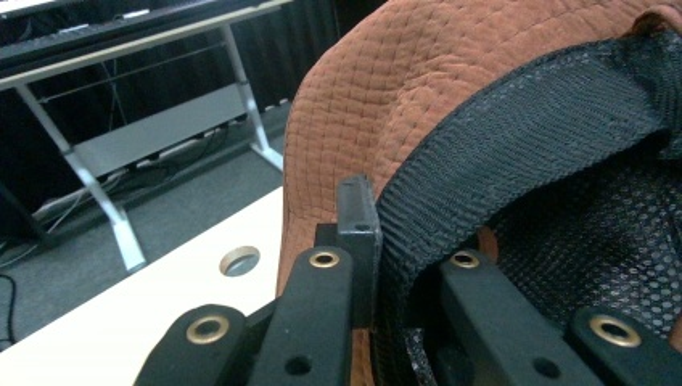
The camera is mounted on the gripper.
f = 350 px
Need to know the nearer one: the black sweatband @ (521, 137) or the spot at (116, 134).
The black sweatband @ (521, 137).
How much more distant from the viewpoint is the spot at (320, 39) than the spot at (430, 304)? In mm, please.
Approx. 2235 mm.
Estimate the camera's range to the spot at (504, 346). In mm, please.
Approx. 52 mm.
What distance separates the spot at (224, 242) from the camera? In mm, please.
Approx. 447 mm.
